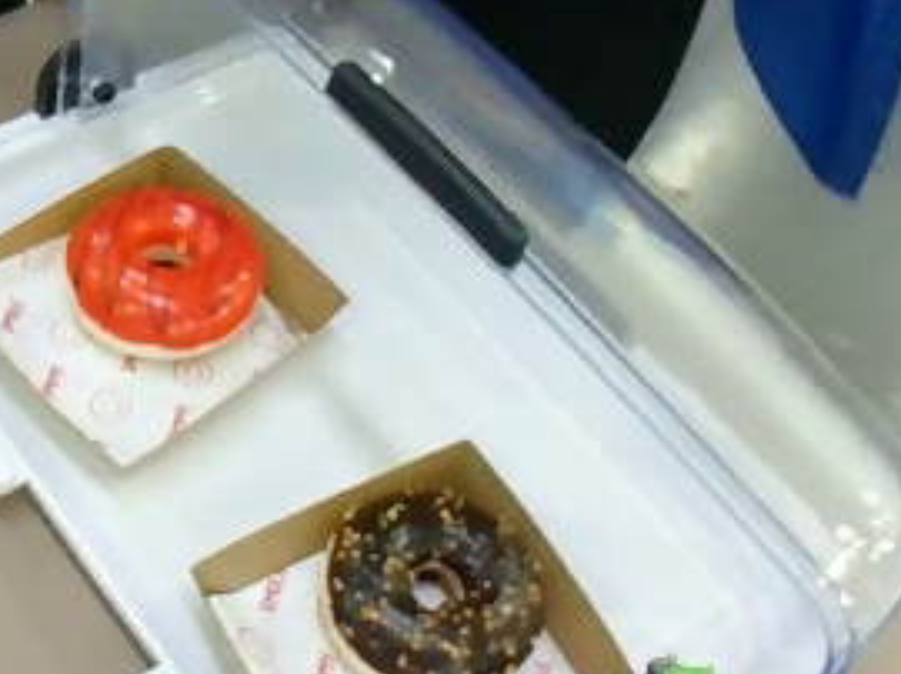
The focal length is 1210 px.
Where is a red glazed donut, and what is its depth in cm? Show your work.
Location: (165, 265)
Endpoints: (68, 271), (261, 271)
Span in pixels = 261 - 68 = 193 px
Physical span ~ 8.9 cm
Depth = focal length * physical span / span in pixels = 1210 * 8.9 / 193 = 55.8 cm
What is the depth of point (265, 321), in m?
0.571
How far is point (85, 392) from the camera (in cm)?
54.0
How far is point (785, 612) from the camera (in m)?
0.538
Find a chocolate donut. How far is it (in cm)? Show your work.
Location: (418, 648)
Endpoints: (328, 595), (542, 595)
Span in pixels = 542 - 328 = 214 px
Physical span ~ 9.0 cm
Depth = focal length * physical span / span in pixels = 1210 * 9.0 / 214 = 50.9 cm
